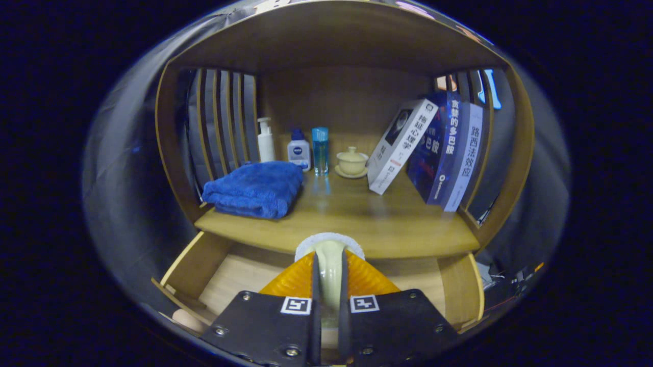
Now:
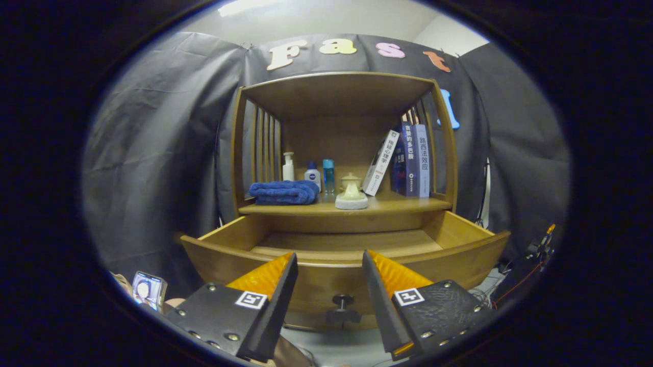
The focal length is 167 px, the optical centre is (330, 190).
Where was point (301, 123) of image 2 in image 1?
[286, 73]
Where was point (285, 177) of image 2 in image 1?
[263, 153]
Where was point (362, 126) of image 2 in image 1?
[377, 80]
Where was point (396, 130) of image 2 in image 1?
[433, 101]
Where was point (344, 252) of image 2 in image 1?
hidden
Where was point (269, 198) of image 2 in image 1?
[226, 208]
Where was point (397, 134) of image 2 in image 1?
[434, 108]
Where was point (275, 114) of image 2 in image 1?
[242, 69]
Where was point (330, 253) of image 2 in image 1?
hidden
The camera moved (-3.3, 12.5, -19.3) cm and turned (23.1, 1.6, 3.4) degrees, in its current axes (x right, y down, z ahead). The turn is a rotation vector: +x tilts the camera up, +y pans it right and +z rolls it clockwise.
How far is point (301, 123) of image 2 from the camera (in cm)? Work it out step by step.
In image 1: (286, 73)
Lens distortion: too large to triangulate
Depth ~ 67.9 cm
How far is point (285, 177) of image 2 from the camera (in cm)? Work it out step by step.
In image 1: (263, 153)
Lens distortion: too large to triangulate
Depth ~ 62.9 cm
